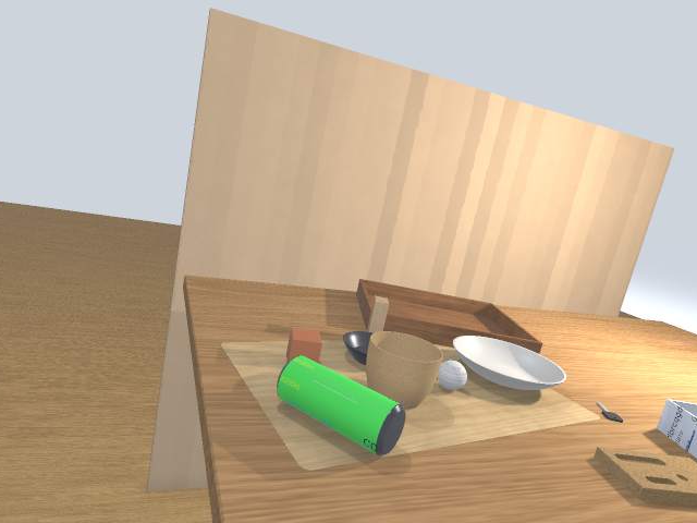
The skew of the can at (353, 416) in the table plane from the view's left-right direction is 33 degrees.
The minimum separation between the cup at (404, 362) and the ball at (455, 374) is 3.7 cm.
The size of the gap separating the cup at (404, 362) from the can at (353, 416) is 5.2 cm.
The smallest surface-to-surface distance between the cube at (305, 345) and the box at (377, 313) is 11.8 cm.
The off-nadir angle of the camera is 79 degrees.
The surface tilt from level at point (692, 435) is 90 degrees.
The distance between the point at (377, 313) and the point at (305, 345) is 16.7 cm.
